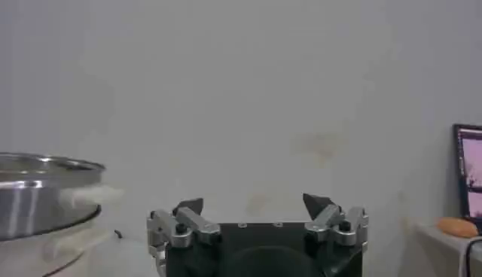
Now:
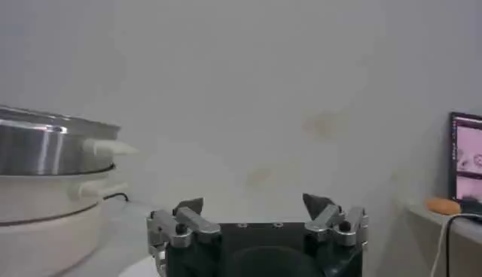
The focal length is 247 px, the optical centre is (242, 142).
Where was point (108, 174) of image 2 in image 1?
[91, 222]
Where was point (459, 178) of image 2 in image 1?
[470, 194]
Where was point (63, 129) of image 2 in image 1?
[38, 182]
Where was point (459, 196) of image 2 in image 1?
[472, 214]
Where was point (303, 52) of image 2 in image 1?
[296, 71]
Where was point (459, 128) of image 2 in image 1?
[464, 140]
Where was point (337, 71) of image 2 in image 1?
[333, 89]
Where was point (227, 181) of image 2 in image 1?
[226, 210]
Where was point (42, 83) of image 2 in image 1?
[30, 118]
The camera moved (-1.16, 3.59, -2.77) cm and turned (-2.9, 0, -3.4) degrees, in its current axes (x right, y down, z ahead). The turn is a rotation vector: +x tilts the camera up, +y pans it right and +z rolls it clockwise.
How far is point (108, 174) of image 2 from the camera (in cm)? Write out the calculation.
In image 1: (91, 222)
Lens distortion: small
With the camera's turn undone = (91, 222) rotated by (2.9, 0, 3.4) degrees = (89, 200)
Disparity in y = 200 - 174 = 26 px
Pixels from centre = 200 - 142 = 58 px
Depth = (focal length * move down - pixels from centre * move ahead) / disparity = (247 * 3.59 - 58 * (-2.77)) / 26 = (886.73 - (-160.66)) / 26 = 1047.39 / 26 = 40.3 cm
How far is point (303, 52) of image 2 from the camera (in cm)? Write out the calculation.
In image 1: (296, 71)
Lens distortion: small
With the camera's turn undone = (296, 71) rotated by (2.9, 0, 3.4) degrees = (301, 61)
Disparity in y = 61 - 52 = 9 px, too small to triangulate
Depth ~ 68.4 cm
